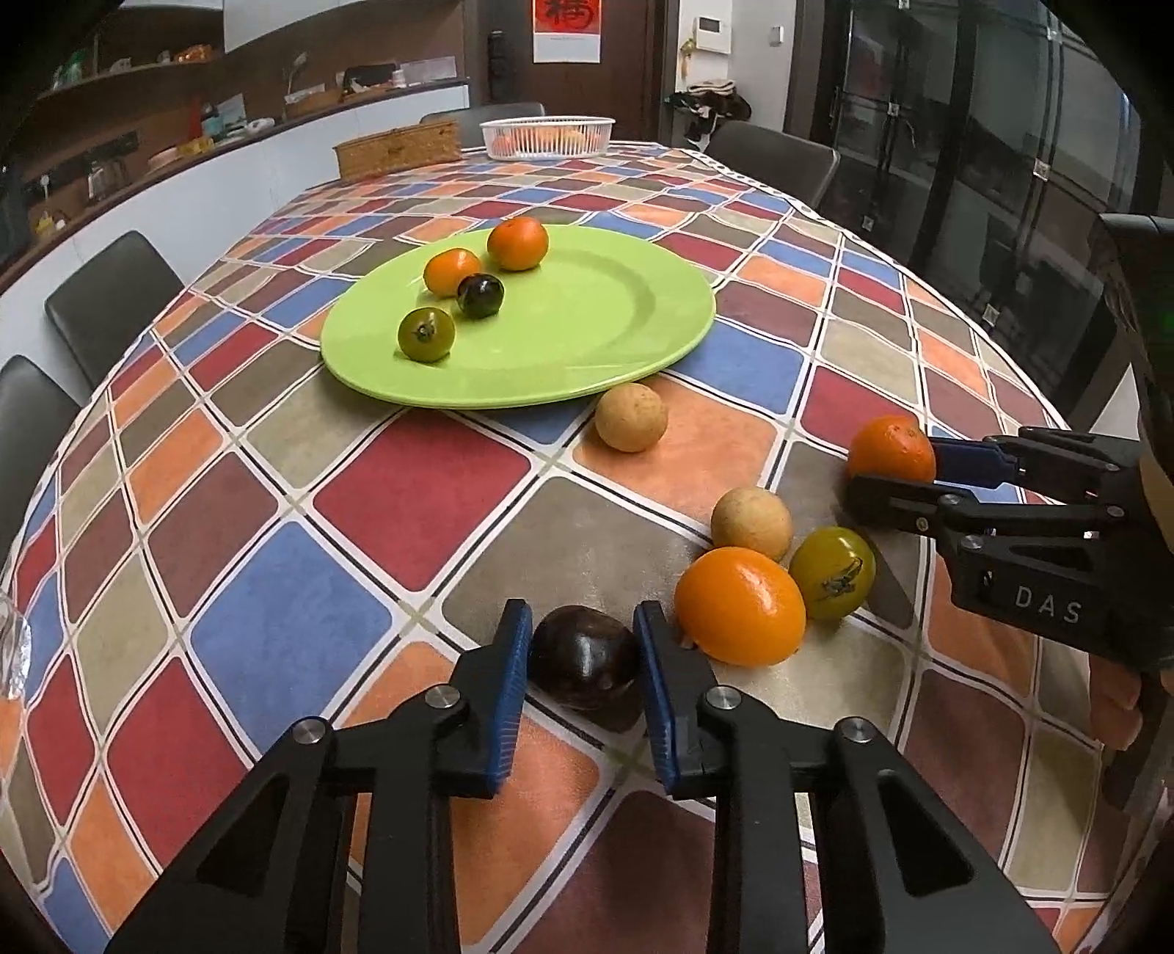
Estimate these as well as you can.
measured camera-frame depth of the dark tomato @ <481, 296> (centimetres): 21.9
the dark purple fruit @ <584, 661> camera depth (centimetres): 10.5
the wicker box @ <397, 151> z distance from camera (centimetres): 64.0
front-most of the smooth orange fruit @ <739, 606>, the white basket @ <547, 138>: smooth orange fruit
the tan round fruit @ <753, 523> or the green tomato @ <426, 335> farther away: green tomato
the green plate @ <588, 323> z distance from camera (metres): 0.228
